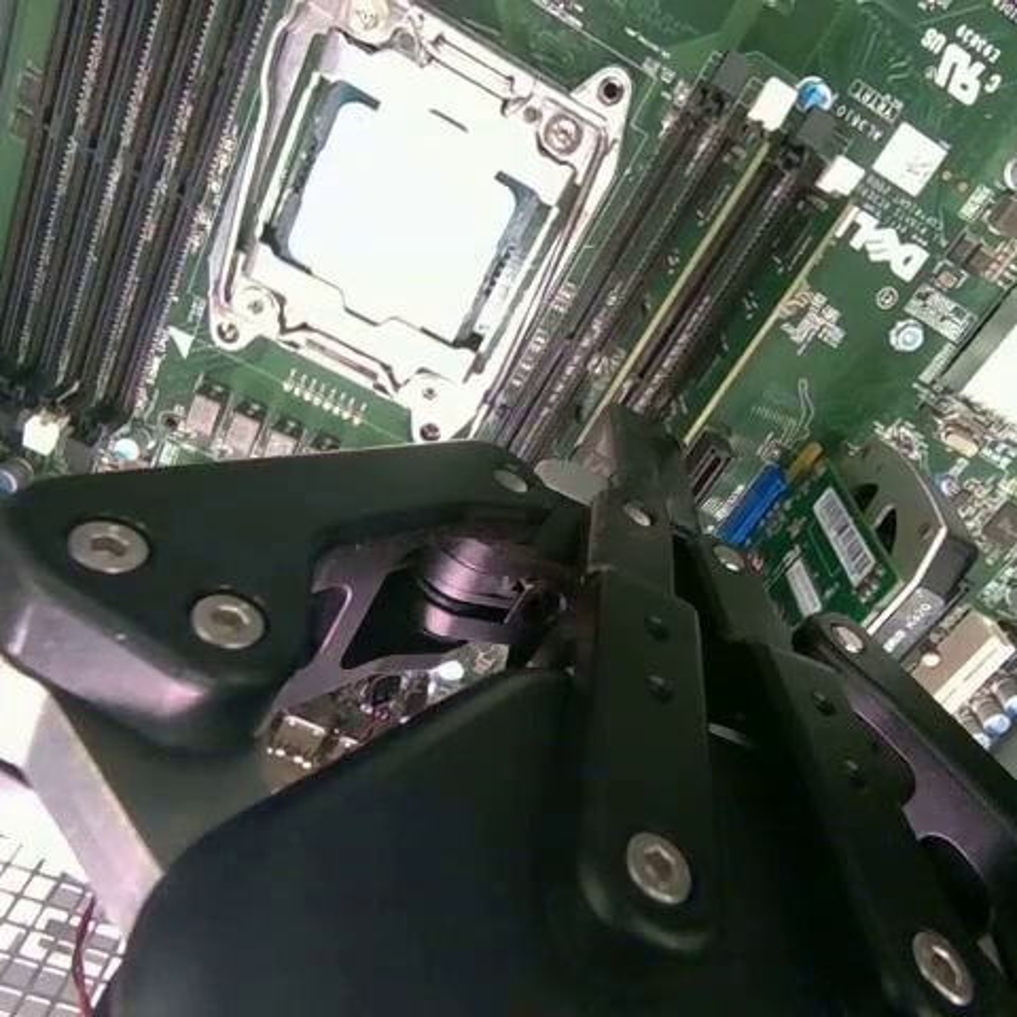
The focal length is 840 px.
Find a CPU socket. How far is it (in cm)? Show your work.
Position in the image: (418, 189)
Opposite edges: (238, 168), (562, 267)
Size in pixels = √((562 − 238)² + (267 − 168)²) = 339 px
True size ≈ 7.7 cm
Distance = focal length × true size / size in pixels = 840 × 7.7 / 339 = 19.1 cm
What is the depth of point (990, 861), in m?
0.095
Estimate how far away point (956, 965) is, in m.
0.066
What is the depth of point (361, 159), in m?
0.185
